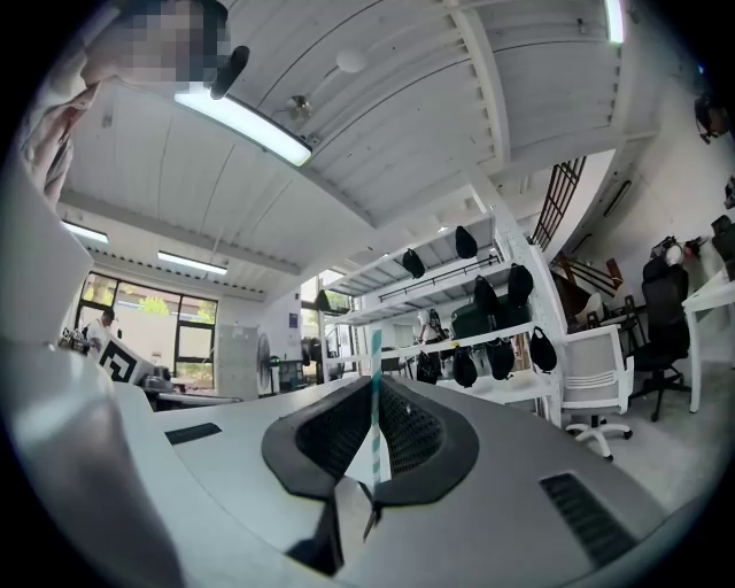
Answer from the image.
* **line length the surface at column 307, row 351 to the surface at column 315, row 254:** 3.12 metres.
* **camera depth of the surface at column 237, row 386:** 2.97 metres.
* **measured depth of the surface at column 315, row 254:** 3.15 metres.
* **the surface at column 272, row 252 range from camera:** 2.87 metres.
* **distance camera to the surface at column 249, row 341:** 3.53 metres.
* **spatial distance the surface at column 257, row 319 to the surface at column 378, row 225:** 3.89 metres.
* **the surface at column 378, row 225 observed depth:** 2.41 metres.
